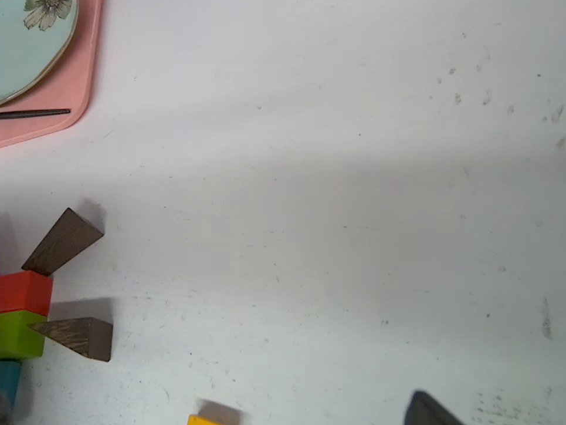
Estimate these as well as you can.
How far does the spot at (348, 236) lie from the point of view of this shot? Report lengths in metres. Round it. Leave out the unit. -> 0.29
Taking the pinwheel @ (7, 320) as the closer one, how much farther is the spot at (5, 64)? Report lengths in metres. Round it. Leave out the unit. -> 0.15
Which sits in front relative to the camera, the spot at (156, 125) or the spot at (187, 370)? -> spot at (187, 370)
